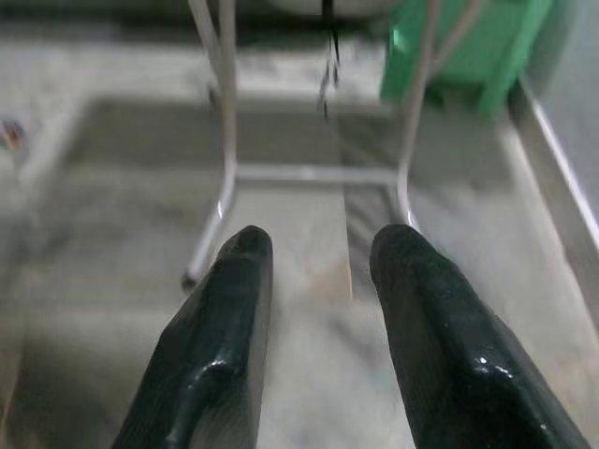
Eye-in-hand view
Query: How far is the surface at <187, 235> from where the picture was taken?
Result: 821 mm
Query: How far back from the lens is the surface at <30, 143>?
Result: 932 mm
Query: What depth does the camera see the surface at <591, 267> at?
Result: 779 mm
Query: Which one is farther, camera-wise: the surface at <320, 197> or the surface at <521, 110>?
Result: the surface at <521, 110>
Query: how far away is the surface at <398, 167> from the camera in this shot
Result: 743 mm
Query: Between the surface at <591, 267> and the surface at <80, 165>, what's the distance?
Result: 1161 mm
Query: Less than 500 mm from the camera: is that where the surface at <80, 165> is? Write 1 for yes and 0 for no.
Result: 0
